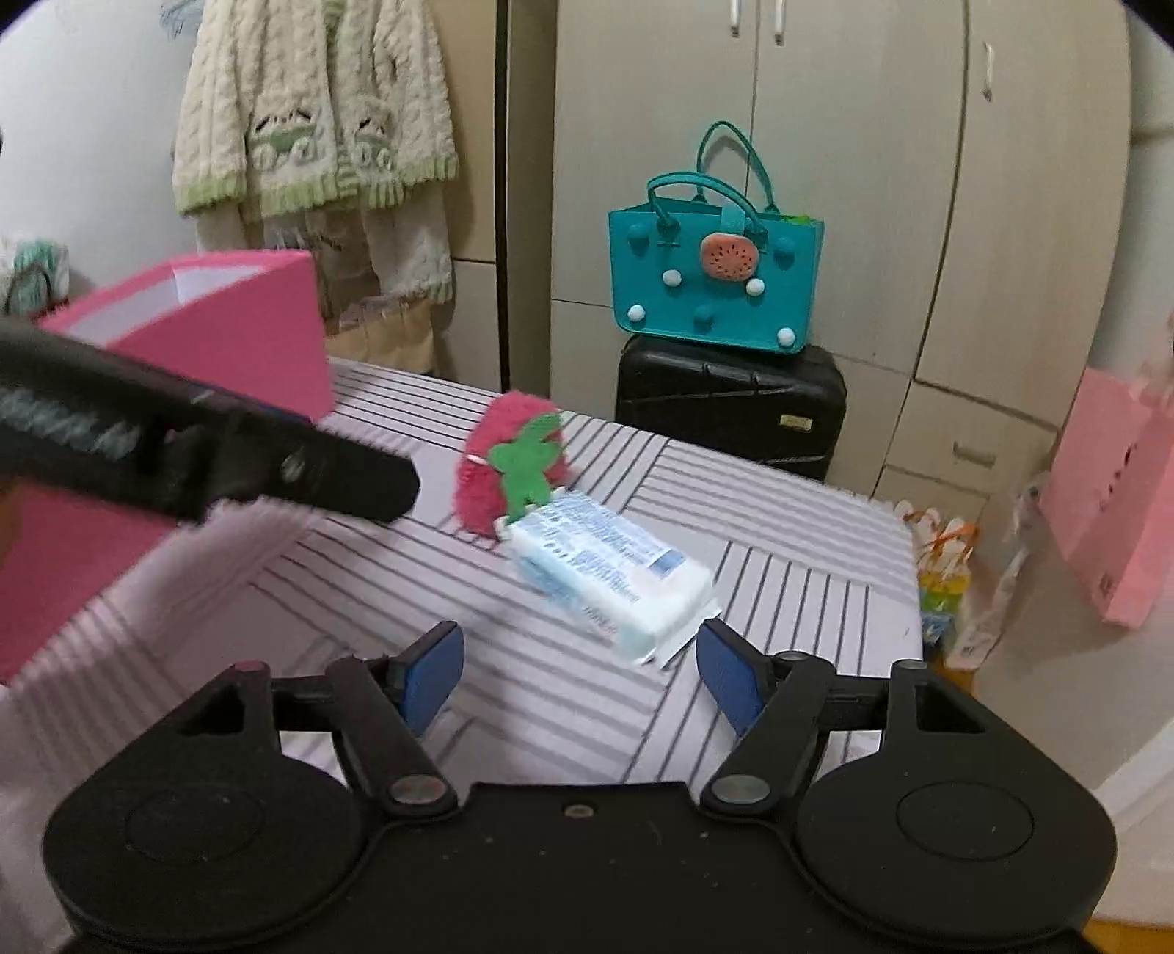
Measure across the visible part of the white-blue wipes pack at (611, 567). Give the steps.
True size ≈ 4.4 cm
Opposite edges: (574, 615), (642, 528)
Apparent size = √((642 − 574)² + (615 − 528)²) = 110 px
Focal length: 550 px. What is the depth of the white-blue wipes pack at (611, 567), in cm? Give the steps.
Distance = focal length × true size / apparent size = 550 × 4.4 / 110 = 22.0 cm
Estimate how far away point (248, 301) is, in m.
0.243
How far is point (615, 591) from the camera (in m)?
0.197
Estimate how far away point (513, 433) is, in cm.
22.8
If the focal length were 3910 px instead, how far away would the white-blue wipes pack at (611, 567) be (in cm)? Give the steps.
Distance = focal length × true size / apparent size = 3910 × 4.4 / 110 = 156.4 cm
